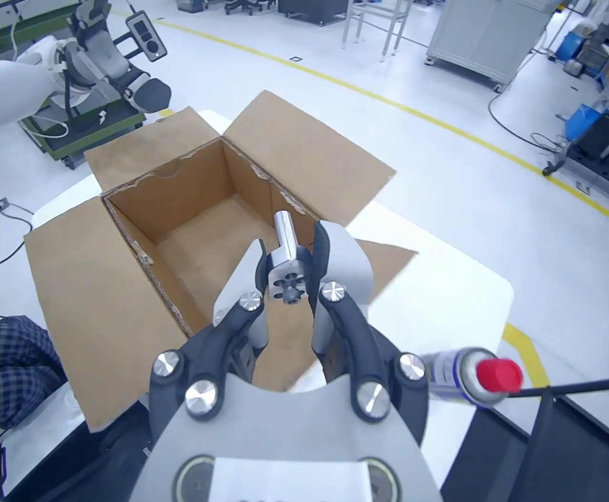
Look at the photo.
<question>At what distance from the camera does the small metal shaft at (283, 236) appear?
Options: 0.12 meters | 0.09 meters | 0.06 meters | 0.04 meters</question>
<answer>0.12 meters</answer>
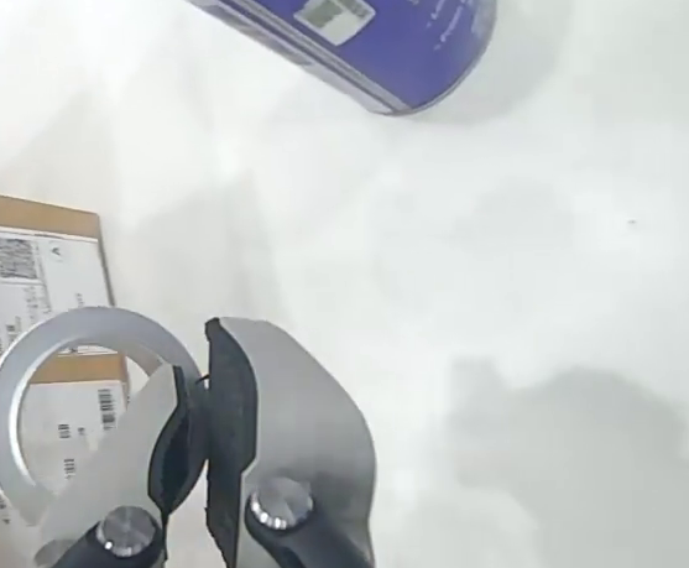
<question>At what distance from the camera does the white table at (683, 296) appear?
Options: 0.20 meters | 0.32 meters</question>
<answer>0.20 meters</answer>
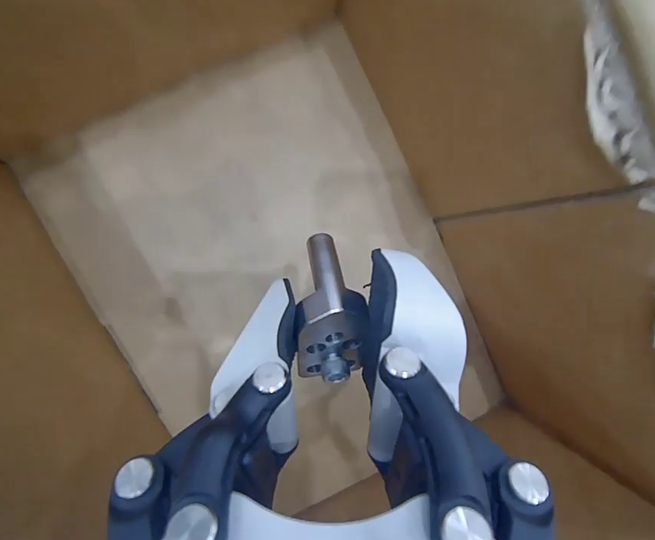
<question>At what distance from the camera does pixel (238, 287) appear?
Options: 0.23 meters | 0.46 meters</question>
<answer>0.23 meters</answer>
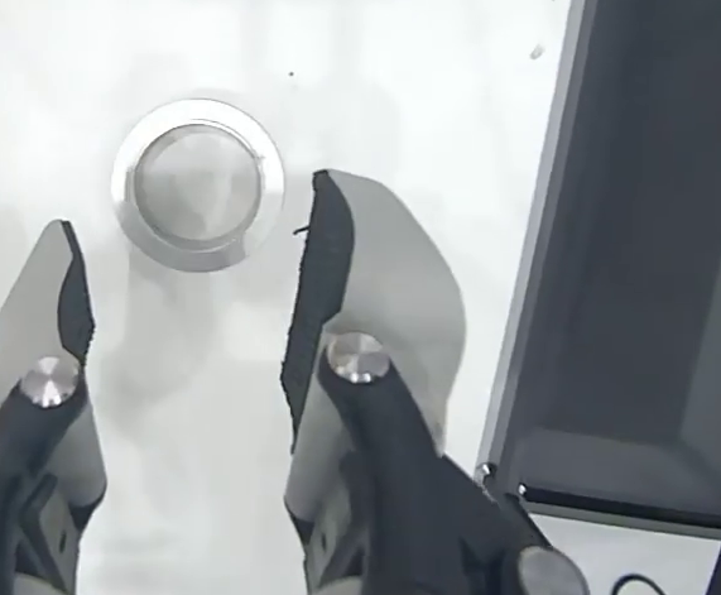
<question>At what distance from the camera does the flat round silver metal disc at (197, 202) appear?
Options: 0.04 meters | 0.06 meters | 0.17 meters | 0.10 meters</question>
<answer>0.17 meters</answer>
